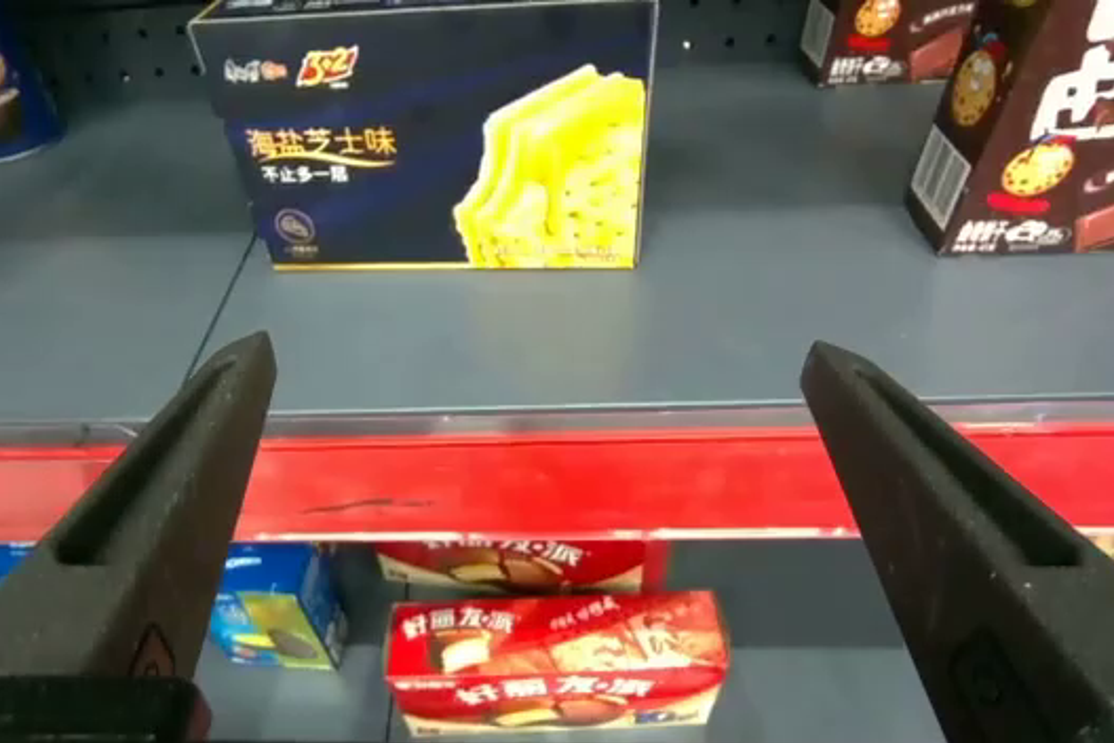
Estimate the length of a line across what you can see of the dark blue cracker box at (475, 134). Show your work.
Actual size ≈ 15.6 cm
Opposite edges: (226, 134), (644, 134)
Apparent size = 644 - 226 = 418 px
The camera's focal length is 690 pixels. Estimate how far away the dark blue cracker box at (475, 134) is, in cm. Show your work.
Distance = focal length · actual size / apparent size = 690 · 15.6 / 418 = 25.8 cm
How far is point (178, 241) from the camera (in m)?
0.33
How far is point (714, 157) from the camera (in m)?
0.34
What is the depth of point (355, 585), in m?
0.64
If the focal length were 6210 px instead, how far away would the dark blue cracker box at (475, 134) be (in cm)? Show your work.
Distance = focal length · actual size / apparent size = 6210 · 15.6 / 418 = 231.8 cm
